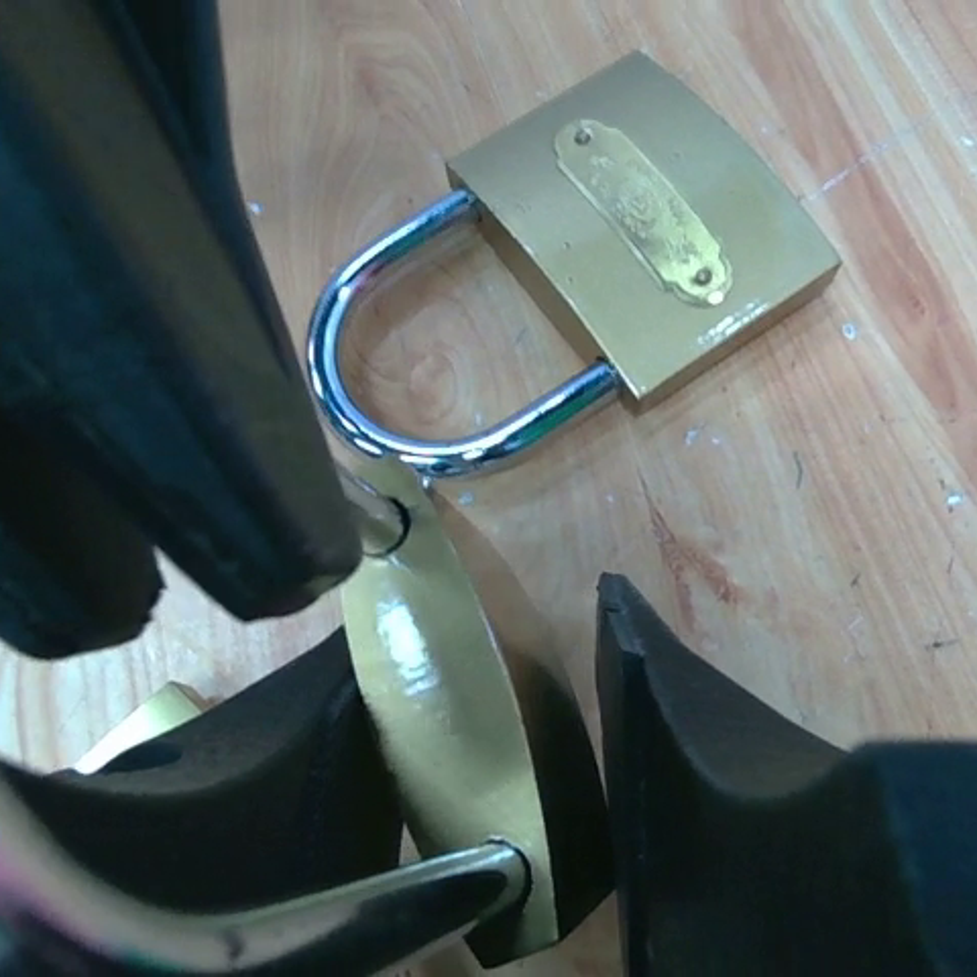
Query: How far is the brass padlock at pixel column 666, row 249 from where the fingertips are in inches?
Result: Approx. 3 inches.
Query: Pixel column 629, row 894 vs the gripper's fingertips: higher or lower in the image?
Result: Lower.
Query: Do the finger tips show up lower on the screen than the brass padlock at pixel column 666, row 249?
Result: Yes.
